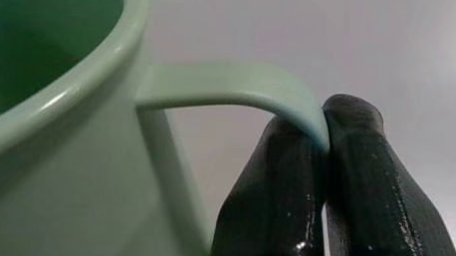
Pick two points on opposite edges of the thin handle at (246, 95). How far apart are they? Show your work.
Actual span ≈ 3.7 cm
Opposite edges: (147, 72), (323, 114)
Span in pixels = sqrt((323 - 147)^2 + (114 - 72)^2) = 181 px
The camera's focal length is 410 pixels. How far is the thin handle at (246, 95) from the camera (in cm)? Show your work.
Depth = focal length * actual span / span in pixels = 410 * 3.7 / 181 = 8.4 cm
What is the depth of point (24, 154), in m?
0.062
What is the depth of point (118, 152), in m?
0.078
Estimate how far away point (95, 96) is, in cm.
6.9
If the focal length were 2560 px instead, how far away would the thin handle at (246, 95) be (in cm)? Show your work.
Depth = focal length * actual span / span in pixels = 2560 * 3.7 / 181 = 52.3 cm
